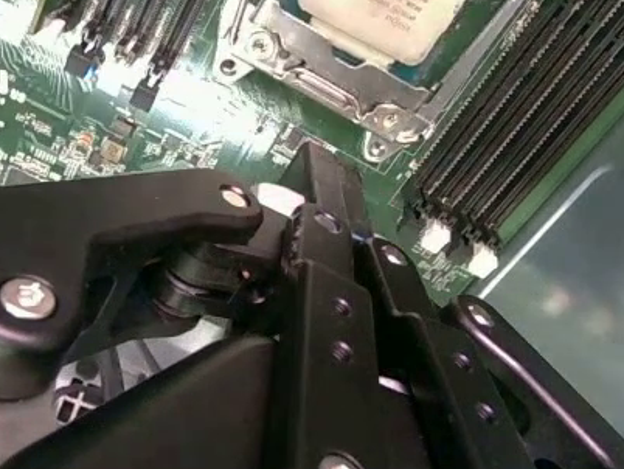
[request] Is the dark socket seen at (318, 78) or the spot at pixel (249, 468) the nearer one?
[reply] spot at pixel (249, 468)
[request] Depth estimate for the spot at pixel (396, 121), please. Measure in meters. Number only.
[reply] 0.197
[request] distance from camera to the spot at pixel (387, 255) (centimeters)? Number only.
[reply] 13.8
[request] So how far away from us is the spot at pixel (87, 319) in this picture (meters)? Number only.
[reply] 0.096
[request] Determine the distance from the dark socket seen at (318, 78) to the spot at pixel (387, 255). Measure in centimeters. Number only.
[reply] 7.6
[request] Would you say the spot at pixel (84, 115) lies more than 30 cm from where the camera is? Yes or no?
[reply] No
